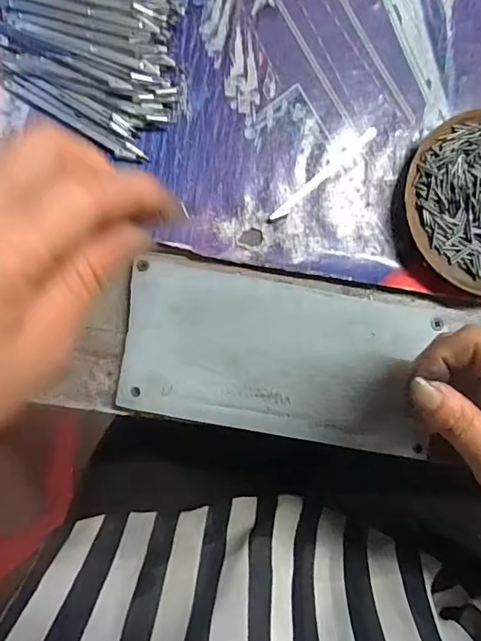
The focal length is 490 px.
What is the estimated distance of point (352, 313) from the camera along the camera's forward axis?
311mm

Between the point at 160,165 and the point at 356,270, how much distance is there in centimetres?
14.3

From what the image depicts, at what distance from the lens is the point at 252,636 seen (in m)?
0.263

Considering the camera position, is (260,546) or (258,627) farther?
(260,546)

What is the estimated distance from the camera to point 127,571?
31.8cm

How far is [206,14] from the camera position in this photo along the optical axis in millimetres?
318

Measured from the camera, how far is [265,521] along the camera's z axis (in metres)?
0.356

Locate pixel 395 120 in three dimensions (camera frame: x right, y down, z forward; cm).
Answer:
(10.2, -13.2, 32.3)

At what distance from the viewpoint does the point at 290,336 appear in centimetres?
30.8

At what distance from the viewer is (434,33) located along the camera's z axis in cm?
32.7

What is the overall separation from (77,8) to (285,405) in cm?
26.5

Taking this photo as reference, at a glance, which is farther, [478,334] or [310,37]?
[310,37]

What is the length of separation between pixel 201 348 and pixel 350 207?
0.437 ft

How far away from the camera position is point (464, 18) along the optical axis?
32.7cm

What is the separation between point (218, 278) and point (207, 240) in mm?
26

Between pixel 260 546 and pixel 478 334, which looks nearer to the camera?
pixel 478 334

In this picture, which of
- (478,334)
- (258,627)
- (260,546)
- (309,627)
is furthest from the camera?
(260,546)

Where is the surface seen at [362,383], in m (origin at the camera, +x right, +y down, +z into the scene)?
(0.076, 0.039, 0.307)

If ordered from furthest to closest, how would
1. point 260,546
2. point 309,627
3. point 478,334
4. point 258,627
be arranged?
1. point 260,546
2. point 309,627
3. point 258,627
4. point 478,334

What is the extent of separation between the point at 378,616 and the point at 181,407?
0.177 metres

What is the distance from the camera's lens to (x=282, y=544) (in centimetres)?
34.2

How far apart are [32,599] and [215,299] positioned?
0.205 metres

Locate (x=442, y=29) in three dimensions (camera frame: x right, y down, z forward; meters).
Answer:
(0.135, -0.195, 0.327)
